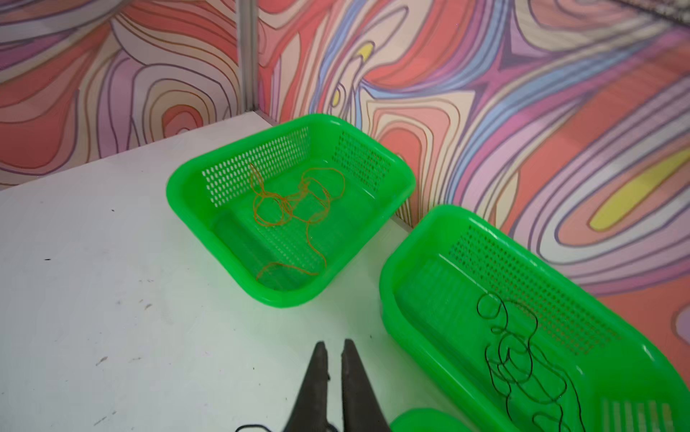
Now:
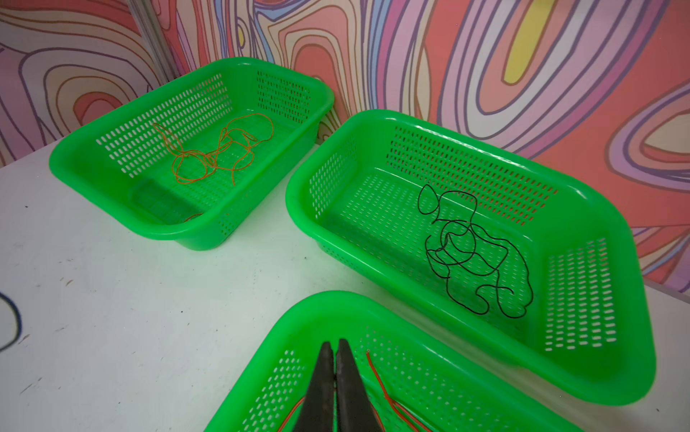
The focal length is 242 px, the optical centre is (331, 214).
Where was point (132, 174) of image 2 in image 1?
[217, 204]
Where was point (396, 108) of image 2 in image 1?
[471, 207]
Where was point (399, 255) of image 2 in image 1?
[459, 357]
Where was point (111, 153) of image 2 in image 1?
[208, 184]
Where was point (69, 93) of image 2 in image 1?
[165, 102]
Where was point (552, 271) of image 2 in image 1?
[607, 418]
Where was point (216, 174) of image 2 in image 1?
[291, 221]
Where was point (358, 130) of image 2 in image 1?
[437, 222]
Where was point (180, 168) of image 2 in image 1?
[258, 206]
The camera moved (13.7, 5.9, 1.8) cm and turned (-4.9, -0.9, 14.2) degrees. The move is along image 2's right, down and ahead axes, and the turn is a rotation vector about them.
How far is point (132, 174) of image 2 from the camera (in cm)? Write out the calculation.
Same point in image 1: (217, 204)
Lens distortion: small
With the camera's turn undone = (217, 204) rotated by (4.9, 0.9, -14.2) degrees = (220, 211)
Disparity in x = 220 - 132 = 88 px
Pixels from centre = 220 - 331 = -111 px
Depth = (focal length × move right - pixels from centre × move ahead) / disparity = (242 × 13.7 - (-111) × 1.8) / 88 = (3315.4 - (-199.8)) / 88 = 3515.2 / 88 = 39.9 cm
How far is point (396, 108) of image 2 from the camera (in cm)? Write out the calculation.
Same point in image 1: (471, 207)
Lens distortion: small
With the camera's turn undone = (471, 207) rotated by (4.9, 0.9, -14.2) degrees = (469, 151)
Disparity in x = 469 - 396 = 73 px
Pixels from centre = 469 - 331 = 138 px
Depth = (focal length × move right - pixels from centre × move ahead) / disparity = (242 × 13.7 - 138 × 1.8) / 73 = (3315.4 - 248.4) / 73 = 3067 / 73 = 42.0 cm
